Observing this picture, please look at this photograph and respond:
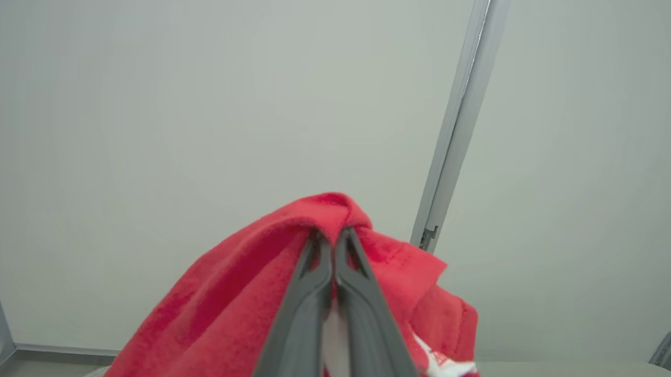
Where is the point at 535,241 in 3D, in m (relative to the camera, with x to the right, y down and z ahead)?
(0.523, 0.139, 0.763)

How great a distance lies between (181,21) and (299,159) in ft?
1.008

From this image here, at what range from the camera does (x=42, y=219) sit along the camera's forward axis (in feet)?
1.876

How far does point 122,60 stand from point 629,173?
1.153 metres

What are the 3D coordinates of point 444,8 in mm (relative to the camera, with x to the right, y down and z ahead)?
(204, -337, 577)

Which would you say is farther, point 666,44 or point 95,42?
point 666,44

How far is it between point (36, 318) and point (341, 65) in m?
0.864

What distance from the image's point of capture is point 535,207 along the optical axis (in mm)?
733

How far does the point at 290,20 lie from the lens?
545 millimetres

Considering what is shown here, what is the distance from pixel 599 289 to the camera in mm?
843

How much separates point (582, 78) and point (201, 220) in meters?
0.877

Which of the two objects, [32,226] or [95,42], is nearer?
[95,42]

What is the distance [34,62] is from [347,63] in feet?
1.751

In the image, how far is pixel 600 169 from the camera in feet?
2.379

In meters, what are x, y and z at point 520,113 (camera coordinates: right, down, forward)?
(0.404, -0.164, 0.658)

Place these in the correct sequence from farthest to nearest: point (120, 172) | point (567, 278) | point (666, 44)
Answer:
point (567, 278) > point (666, 44) > point (120, 172)

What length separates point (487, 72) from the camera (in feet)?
2.040

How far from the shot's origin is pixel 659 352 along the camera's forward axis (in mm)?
927

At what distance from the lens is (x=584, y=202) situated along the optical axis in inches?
29.43

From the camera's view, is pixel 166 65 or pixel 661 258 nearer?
pixel 166 65

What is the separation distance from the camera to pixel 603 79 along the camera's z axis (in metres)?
0.659

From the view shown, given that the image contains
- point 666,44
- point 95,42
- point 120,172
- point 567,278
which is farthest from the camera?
point 567,278

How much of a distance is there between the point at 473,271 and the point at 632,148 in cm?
49.8
